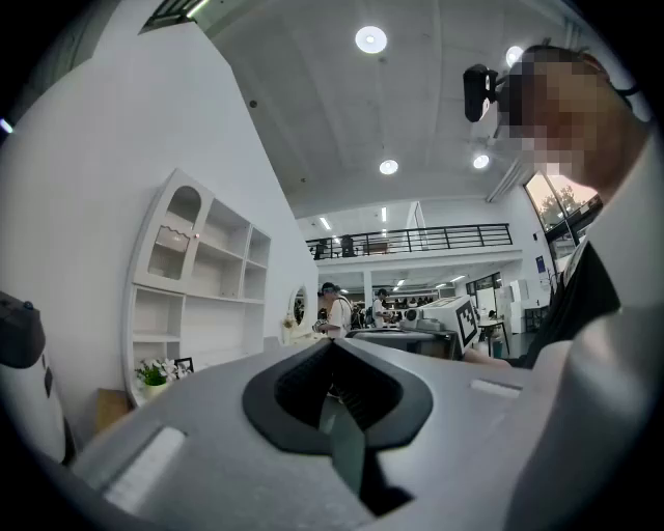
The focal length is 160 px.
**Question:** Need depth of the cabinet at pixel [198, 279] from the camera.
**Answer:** 0.94 metres

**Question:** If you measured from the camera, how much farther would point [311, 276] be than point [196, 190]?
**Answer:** 2.33 metres

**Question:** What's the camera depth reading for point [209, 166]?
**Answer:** 1.01 metres

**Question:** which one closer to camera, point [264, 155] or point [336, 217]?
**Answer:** point [264, 155]

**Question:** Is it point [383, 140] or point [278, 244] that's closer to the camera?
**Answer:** point [278, 244]

